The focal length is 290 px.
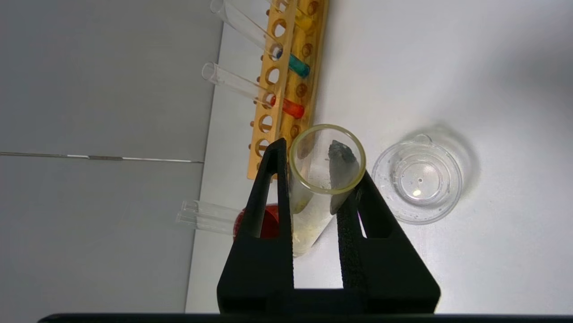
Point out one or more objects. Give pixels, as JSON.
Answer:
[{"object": "red cup", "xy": [268, 222]}]

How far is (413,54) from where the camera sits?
1.122 feet

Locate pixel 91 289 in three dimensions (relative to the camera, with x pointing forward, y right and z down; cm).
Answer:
(41.8, -28.1, 18.9)

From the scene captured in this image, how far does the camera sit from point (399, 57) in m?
0.351

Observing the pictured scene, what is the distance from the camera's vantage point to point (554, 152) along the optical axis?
0.269 meters

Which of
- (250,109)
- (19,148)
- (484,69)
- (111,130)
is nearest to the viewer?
(484,69)

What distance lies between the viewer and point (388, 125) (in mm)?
355

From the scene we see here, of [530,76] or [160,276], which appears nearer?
[530,76]

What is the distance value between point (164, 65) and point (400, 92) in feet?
1.148

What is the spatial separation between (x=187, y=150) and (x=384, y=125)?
0.336m

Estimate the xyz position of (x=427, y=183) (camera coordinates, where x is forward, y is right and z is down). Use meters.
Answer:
(0.329, 0.164, 0.028)

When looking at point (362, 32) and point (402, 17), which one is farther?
point (362, 32)

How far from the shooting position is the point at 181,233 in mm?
535

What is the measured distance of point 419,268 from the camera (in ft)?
0.235

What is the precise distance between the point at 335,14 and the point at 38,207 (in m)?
0.458

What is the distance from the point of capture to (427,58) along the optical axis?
13.11 inches

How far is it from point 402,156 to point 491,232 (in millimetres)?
117

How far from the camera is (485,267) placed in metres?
0.296
